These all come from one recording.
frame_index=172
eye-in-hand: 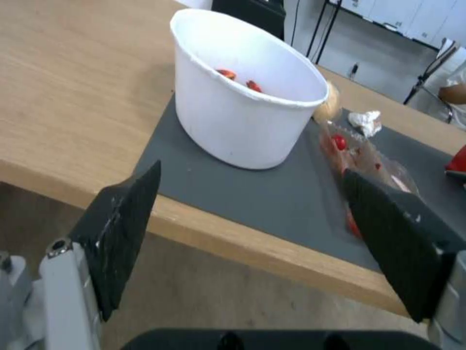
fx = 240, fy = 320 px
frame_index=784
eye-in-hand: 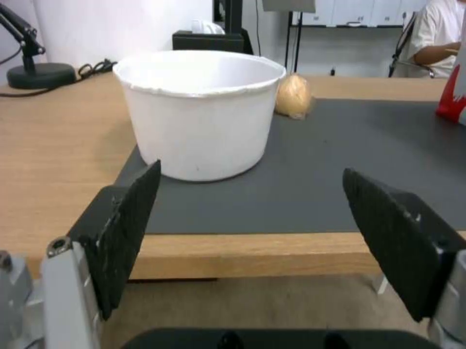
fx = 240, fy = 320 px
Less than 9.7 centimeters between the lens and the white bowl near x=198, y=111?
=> No
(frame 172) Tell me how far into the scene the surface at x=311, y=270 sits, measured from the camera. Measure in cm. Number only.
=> 25.1
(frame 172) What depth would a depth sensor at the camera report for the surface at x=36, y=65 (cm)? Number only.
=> 32.0
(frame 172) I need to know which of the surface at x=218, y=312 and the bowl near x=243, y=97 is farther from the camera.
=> surface at x=218, y=312
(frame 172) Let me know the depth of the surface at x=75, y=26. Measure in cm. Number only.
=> 42.5
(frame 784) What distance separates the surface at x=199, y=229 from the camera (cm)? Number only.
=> 23.1
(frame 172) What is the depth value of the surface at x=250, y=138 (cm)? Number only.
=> 27.6
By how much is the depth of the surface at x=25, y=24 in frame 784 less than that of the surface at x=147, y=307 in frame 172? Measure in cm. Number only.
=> 36.1
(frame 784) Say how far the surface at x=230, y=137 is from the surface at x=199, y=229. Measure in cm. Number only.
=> 8.2
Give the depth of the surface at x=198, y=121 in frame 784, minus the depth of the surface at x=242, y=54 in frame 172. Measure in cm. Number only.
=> -17.9
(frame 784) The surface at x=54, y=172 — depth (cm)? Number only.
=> 30.0
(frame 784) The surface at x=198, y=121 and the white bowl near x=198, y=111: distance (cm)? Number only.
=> 0.9
